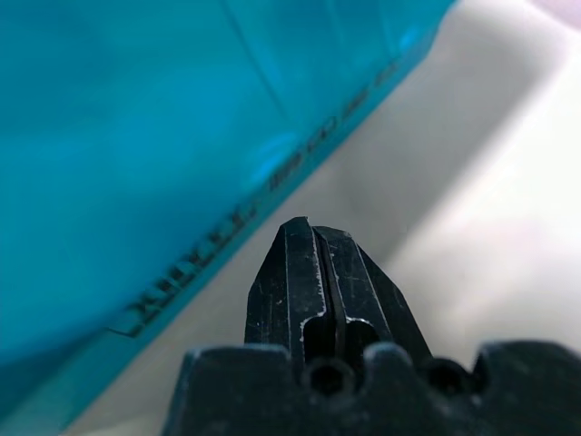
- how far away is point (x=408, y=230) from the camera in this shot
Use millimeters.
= 123
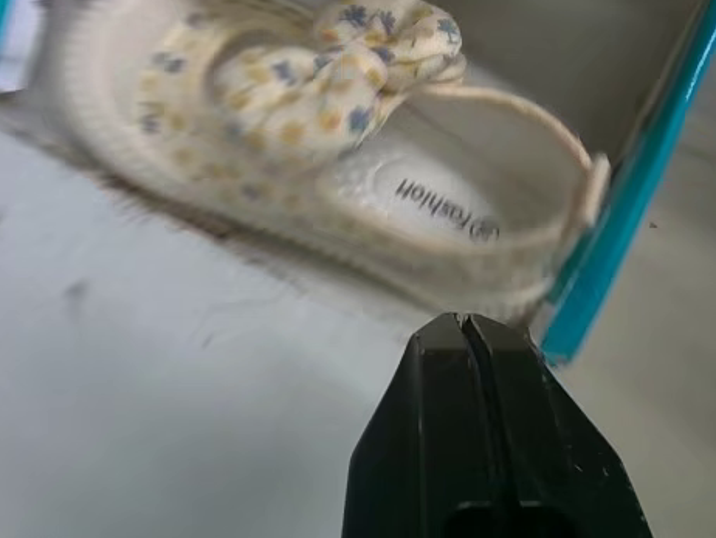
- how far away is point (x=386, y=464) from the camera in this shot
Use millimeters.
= 65
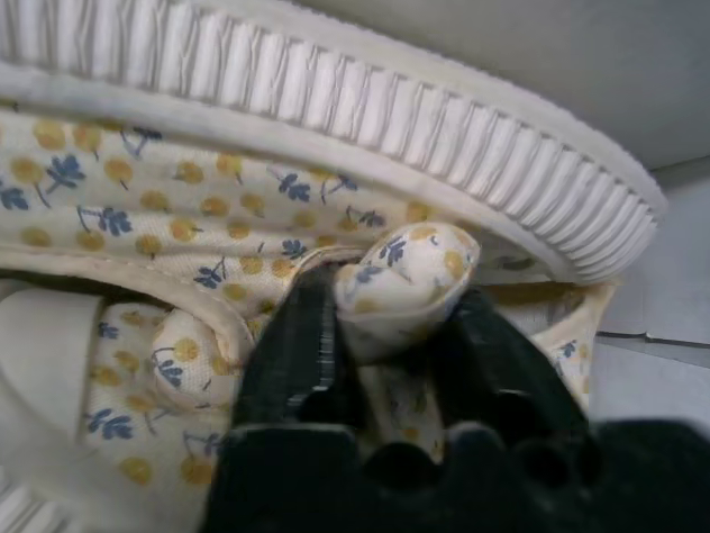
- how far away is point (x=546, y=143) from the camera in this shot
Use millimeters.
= 81
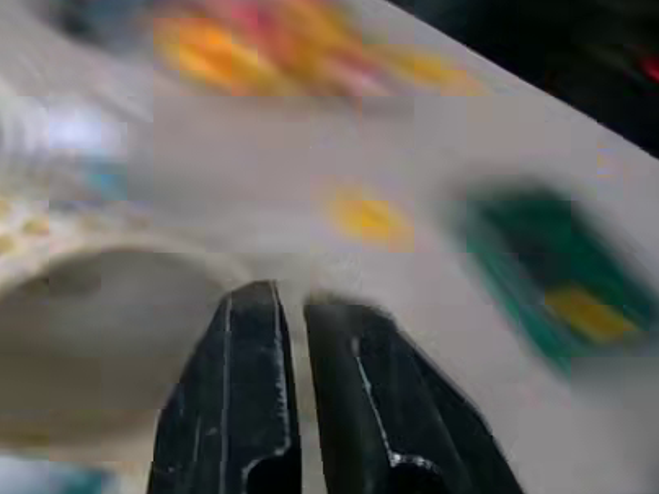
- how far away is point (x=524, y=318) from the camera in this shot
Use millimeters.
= 388
